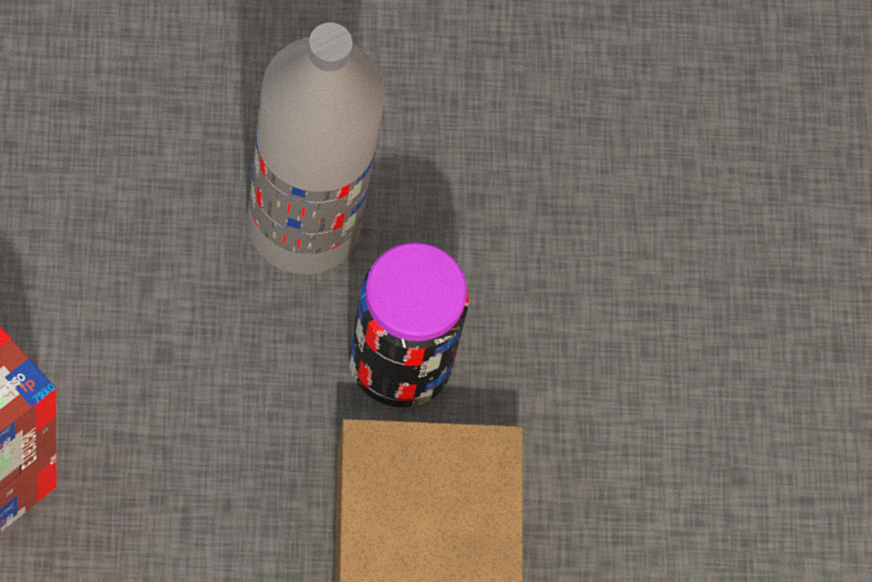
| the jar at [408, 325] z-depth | 2.69 m |
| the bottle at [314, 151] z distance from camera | 2.65 m |
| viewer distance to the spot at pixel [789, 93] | 2.96 m |
